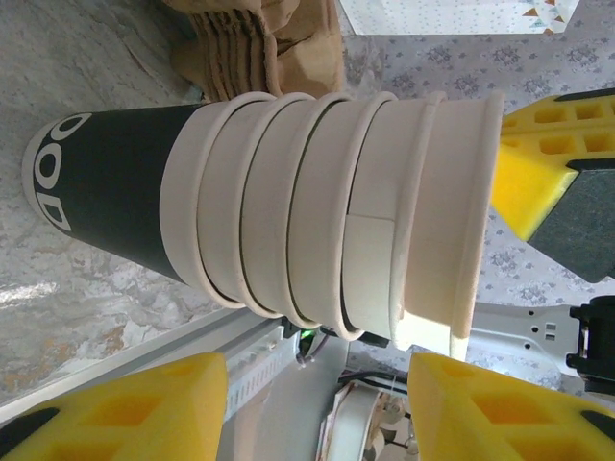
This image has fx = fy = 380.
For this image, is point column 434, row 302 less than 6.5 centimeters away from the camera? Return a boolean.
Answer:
false
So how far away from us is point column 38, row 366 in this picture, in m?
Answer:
It's 0.194 meters away.
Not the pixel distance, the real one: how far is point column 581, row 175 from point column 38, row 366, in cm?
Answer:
About 25.6 centimeters apart.
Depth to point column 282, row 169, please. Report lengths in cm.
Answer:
Around 10.7 centimeters.
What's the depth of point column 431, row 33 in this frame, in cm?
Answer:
Roughly 51.6 centimeters.
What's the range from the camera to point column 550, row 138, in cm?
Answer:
I'd say 13.3 centimeters.
